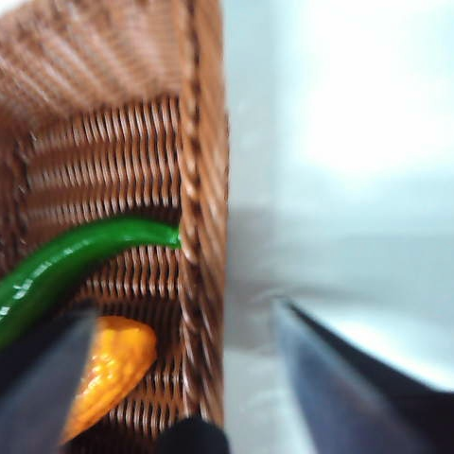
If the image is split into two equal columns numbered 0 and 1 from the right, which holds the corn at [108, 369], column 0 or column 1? Column 1.
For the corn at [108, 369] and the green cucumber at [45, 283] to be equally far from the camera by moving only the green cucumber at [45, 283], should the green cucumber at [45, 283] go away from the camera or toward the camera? Toward the camera.
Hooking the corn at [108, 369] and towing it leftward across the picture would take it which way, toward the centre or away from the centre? Away from the centre.
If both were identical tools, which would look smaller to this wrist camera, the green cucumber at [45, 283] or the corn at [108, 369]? The green cucumber.
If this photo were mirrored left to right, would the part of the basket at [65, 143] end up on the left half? No.
